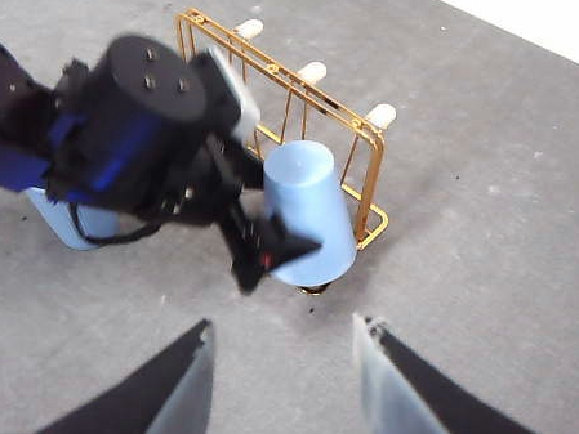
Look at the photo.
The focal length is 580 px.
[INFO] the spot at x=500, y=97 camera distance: 73 cm
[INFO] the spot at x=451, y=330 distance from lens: 54 cm
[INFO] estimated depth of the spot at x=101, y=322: 52 cm
